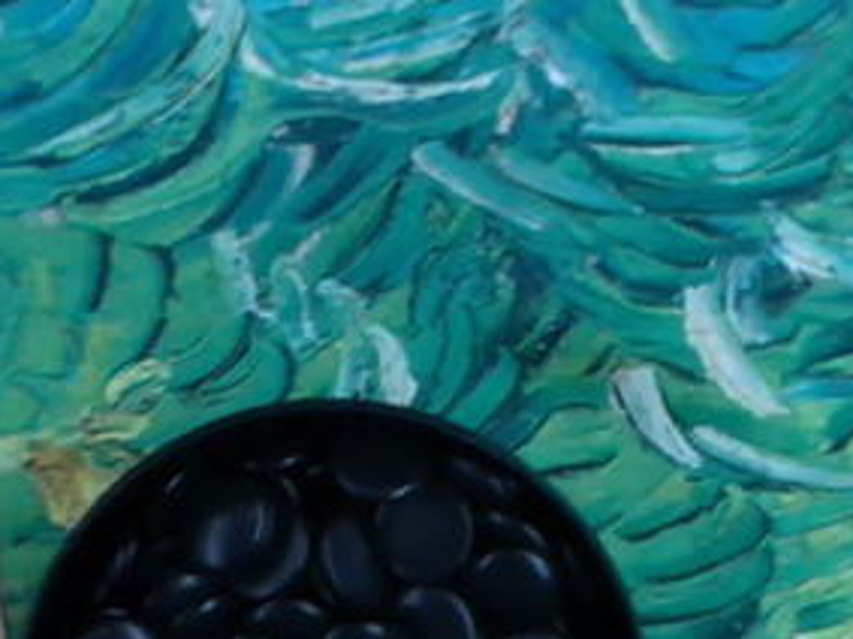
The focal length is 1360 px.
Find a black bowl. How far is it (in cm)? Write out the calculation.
Location: (327, 628)
Endpoints: (29, 633), (628, 606)
Apparent span = √((628 - 29)² + (633 - 606)²) = 600 px
Actual span ≈ 12.3 cm
Depth = focal length · actual span / apparent span = 1360 · 12.3 / 600 = 27.9 cm
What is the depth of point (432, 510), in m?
0.28
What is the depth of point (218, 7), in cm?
32.2
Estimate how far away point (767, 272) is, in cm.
31.8
